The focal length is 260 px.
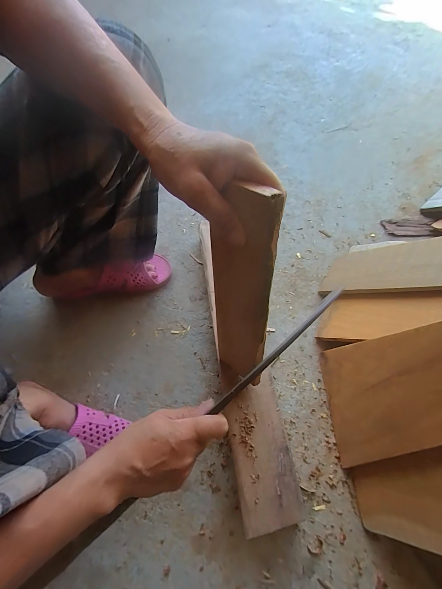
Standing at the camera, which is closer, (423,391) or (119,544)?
(423,391)

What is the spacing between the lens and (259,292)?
0.262m

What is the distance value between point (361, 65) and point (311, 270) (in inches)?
41.09

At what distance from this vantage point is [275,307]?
1.858 feet

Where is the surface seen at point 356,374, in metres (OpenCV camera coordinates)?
(0.226, 0.132, 0.426)

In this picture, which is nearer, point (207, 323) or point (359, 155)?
point (207, 323)

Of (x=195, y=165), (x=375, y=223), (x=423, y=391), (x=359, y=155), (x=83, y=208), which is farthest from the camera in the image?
(x=359, y=155)

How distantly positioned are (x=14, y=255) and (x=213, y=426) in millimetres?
353

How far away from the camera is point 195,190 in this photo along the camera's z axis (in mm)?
192

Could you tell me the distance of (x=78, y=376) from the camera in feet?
1.617

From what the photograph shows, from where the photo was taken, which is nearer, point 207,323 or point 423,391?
point 423,391

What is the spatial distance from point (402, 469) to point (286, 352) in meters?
0.243

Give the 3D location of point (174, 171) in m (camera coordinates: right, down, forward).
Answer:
(-0.034, -0.090, 0.193)

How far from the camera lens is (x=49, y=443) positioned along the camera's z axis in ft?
0.967

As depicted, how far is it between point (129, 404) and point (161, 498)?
156 mm

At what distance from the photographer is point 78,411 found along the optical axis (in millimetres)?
419

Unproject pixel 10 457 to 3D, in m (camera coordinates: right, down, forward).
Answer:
(-0.203, 0.158, 0.257)

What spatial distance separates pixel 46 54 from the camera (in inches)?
8.90

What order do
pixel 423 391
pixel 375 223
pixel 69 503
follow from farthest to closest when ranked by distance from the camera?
pixel 375 223, pixel 423 391, pixel 69 503

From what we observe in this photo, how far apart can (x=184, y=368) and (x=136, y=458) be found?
258 millimetres

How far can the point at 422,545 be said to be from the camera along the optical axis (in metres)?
0.313

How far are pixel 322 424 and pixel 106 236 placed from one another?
19.77 inches

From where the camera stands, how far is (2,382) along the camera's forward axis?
0.184 metres
